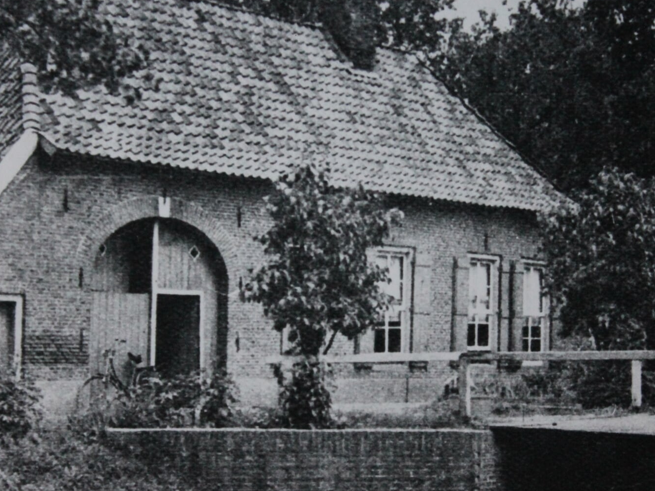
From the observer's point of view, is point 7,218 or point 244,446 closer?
point 244,446

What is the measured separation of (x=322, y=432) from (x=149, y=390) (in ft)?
7.19

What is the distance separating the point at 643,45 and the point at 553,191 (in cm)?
326

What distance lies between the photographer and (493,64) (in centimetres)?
2454

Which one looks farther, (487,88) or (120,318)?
(487,88)

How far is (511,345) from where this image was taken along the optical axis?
21071 mm

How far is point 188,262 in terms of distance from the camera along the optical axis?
55.9ft

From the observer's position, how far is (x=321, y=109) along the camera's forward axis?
63.7ft

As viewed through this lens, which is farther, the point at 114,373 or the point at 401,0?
the point at 401,0

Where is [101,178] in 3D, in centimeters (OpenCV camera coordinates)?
(-324, -96, 1598)

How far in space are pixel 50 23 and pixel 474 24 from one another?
13942mm

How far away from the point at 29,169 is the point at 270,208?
390 centimetres

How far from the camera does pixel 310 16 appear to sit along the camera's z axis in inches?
1009

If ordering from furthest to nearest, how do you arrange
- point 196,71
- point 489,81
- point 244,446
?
point 489,81 → point 196,71 → point 244,446

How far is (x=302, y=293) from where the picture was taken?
43.2 ft

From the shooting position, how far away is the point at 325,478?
12495 mm

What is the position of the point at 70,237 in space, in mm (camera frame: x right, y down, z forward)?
(-3609, -110, 15670)

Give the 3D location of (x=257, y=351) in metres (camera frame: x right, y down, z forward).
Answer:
(-1.08, 1.65, 17.40)

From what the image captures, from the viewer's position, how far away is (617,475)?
14283mm

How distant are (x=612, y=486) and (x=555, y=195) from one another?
8.45m

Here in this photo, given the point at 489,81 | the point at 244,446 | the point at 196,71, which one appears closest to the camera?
the point at 244,446

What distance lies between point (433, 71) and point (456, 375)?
21.6ft

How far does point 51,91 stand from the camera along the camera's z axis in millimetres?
15792
